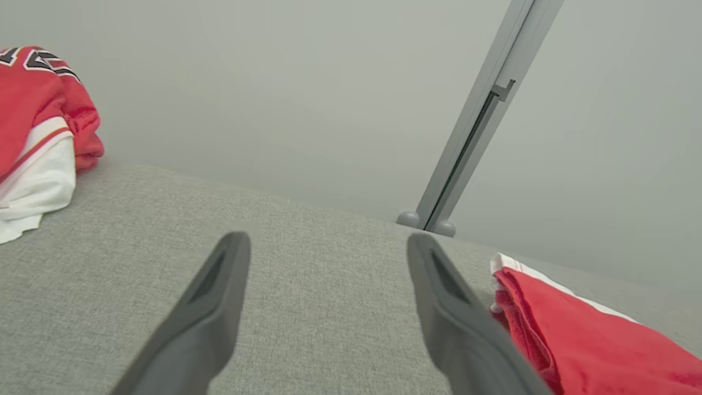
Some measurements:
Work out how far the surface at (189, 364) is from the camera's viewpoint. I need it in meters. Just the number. 0.068
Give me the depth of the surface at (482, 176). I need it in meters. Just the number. 0.727
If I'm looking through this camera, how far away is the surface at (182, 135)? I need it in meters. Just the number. 0.674
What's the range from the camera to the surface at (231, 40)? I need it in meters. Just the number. 0.610
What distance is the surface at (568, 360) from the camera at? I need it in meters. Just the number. 0.235
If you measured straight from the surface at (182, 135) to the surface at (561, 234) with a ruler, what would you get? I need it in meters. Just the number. 0.690
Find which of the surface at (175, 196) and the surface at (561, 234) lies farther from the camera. surface at (561, 234)
